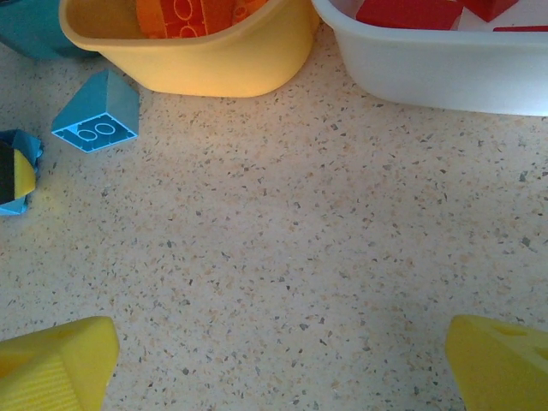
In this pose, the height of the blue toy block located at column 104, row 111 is 3.2 cm.
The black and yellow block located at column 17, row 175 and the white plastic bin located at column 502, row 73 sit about 28.6 cm from each other.
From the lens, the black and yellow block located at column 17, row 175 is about 22.9 cm away.
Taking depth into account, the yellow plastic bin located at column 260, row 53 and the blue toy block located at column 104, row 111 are 11.4 cm apart.
